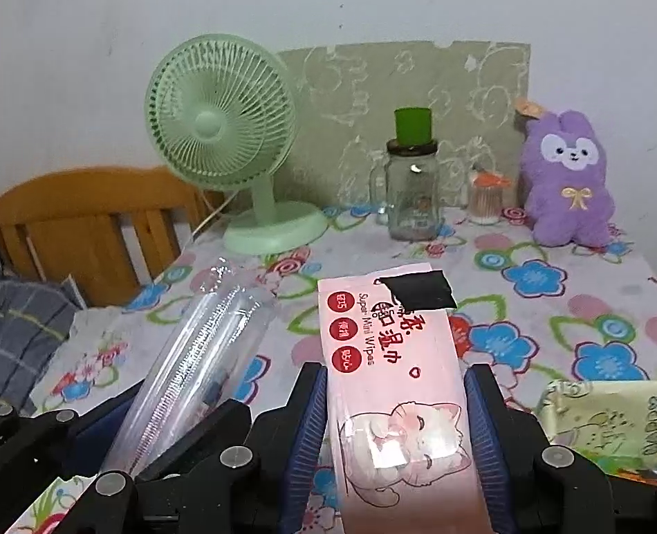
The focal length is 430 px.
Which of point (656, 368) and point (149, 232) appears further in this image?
point (149, 232)

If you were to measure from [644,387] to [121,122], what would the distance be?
94.9 centimetres

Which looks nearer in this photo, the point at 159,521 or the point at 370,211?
the point at 159,521

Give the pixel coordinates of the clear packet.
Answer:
(192,348)

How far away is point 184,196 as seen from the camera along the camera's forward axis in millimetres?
797

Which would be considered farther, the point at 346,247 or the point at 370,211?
the point at 370,211

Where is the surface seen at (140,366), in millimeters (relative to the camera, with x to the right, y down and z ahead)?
(-214, 109, 439)

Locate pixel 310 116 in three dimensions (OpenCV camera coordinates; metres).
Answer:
(-0.036, -0.258, 0.704)

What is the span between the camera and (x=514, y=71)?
57.7cm

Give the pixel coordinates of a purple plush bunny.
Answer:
(569,179)

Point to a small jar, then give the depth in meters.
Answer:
(486,200), 0.612 meters

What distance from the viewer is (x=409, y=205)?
583mm

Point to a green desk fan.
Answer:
(223, 127)

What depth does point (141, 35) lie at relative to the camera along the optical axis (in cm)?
69.4

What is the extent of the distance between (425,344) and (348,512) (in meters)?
0.054

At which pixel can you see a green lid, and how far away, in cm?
(413, 126), 54.3 cm

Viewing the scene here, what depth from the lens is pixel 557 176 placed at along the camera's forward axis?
0.529 m

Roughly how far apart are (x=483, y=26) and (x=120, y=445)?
2.244ft

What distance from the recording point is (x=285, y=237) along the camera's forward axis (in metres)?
0.644

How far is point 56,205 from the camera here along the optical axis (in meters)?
0.913

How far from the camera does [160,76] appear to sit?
0.493 m

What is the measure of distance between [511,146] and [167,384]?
663mm
